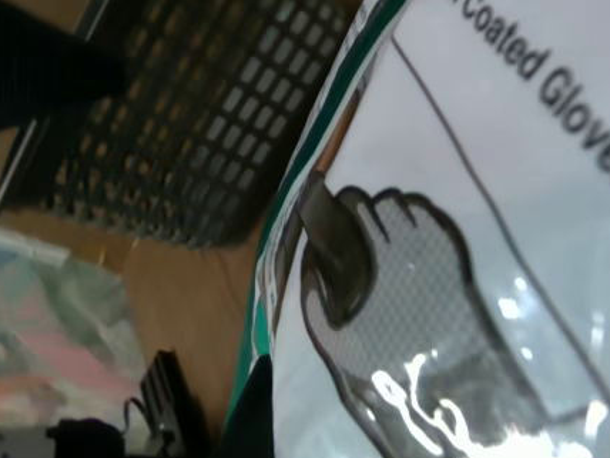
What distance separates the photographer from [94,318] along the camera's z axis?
3.256 feet

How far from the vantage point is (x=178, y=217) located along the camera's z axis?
0.533m

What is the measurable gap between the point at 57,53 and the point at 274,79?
0.385 m

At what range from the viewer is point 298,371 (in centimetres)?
7.4

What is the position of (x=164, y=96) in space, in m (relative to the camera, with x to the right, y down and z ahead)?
(-0.138, -0.130, 0.446)

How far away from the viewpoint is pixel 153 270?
817 millimetres

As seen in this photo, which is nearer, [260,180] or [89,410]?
[260,180]

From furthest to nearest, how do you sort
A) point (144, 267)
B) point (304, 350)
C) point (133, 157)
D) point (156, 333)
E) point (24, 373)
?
1. point (24, 373)
2. point (144, 267)
3. point (156, 333)
4. point (133, 157)
5. point (304, 350)

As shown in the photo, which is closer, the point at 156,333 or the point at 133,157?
the point at 133,157

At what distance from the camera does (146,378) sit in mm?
645

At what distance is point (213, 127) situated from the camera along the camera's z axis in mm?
493

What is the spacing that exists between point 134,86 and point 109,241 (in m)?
0.600

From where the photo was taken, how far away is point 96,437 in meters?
0.429

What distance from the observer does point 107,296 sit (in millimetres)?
988

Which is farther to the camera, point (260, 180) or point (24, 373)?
point (24, 373)

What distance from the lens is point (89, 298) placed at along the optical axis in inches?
38.31

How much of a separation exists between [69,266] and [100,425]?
580 mm

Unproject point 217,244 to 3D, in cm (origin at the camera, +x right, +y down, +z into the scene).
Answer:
(-11.2, 2.0, 58.4)

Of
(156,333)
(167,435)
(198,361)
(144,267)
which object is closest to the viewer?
(167,435)

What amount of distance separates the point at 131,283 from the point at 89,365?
11.16 inches

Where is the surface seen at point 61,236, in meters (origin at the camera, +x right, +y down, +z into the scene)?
(-0.484, 0.014, 0.896)

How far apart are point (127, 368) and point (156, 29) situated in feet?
2.826

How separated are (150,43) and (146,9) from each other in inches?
1.17
